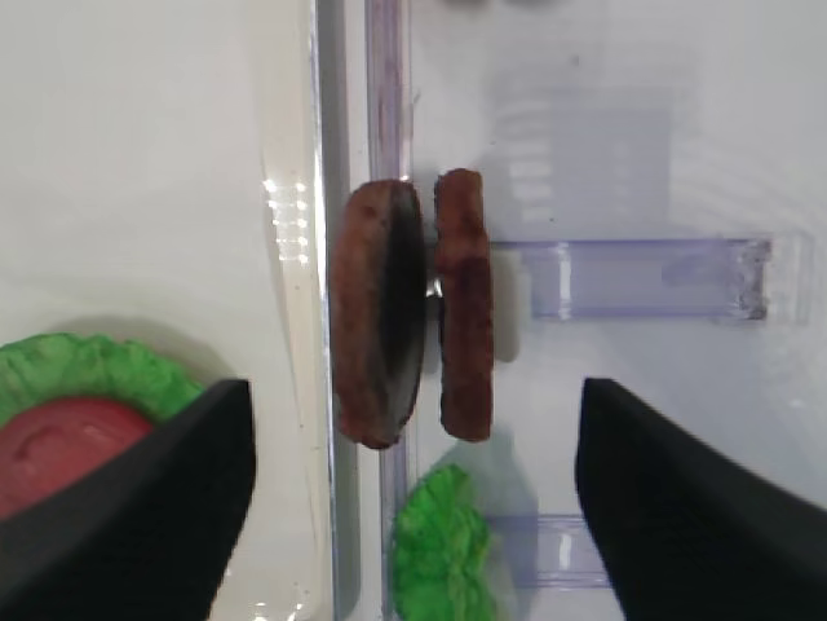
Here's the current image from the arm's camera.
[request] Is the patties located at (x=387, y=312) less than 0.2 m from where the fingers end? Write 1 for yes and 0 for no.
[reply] 1
